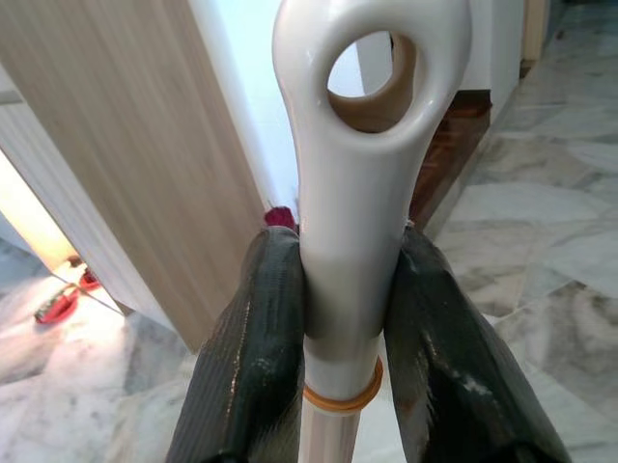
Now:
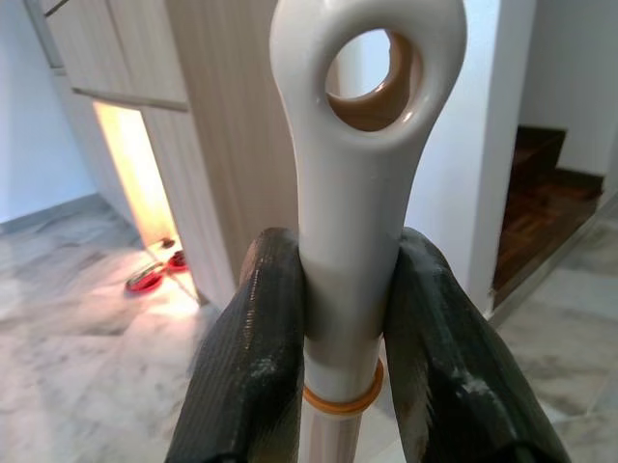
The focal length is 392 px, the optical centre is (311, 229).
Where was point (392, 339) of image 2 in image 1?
on the gripper
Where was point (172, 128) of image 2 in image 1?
[17, 127]
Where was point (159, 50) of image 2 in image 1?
out of view
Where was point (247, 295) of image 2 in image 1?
on the gripper
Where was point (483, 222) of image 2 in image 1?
hidden
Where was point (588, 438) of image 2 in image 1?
[518, 331]
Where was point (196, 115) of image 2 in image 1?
[36, 103]
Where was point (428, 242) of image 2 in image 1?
on the gripper
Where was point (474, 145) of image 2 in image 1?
[353, 75]
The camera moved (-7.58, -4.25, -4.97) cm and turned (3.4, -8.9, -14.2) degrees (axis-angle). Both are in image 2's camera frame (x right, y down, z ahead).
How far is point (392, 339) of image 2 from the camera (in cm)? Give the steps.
In image 1: it moves with the camera, so can't triangulate
Depth: about 7.8 cm
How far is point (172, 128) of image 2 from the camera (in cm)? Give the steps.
In image 1: (17, 127)
Lens distortion: small
With the camera's turn undone = (17, 127) rotated by (-3.4, 8.9, 14.2) degrees = (133, 105)
Parallax in x = 133 - 172 = -39 px
Pixels from centre = 133 - 311 = -178 px
Depth = (focal length * move right - pixels from centre * move ahead) / parallax = (392 * (-7.58) - (-178) * (-4.97)) / (-39) = (-2971.36 - 884.66) / (-39) = -3856.02 / (-39) = 98.9 cm
